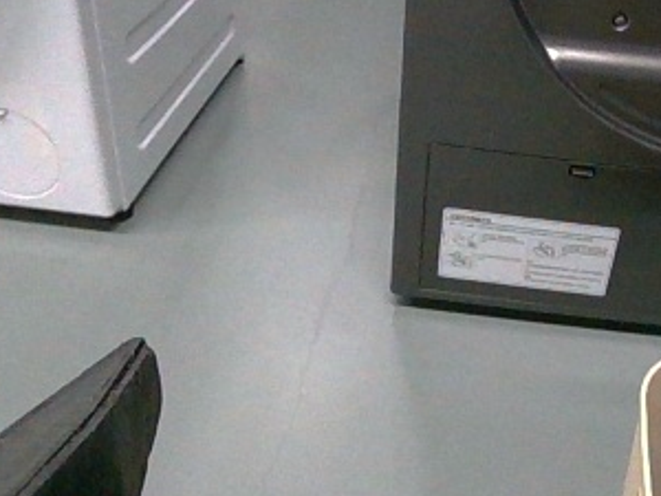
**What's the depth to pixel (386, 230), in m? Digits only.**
1.100

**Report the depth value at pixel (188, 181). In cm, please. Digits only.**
119.7

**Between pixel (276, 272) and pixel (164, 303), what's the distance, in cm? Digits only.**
13.0

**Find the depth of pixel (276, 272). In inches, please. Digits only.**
40.3

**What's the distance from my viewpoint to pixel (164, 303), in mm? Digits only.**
975

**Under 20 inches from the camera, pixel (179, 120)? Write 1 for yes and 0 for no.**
0

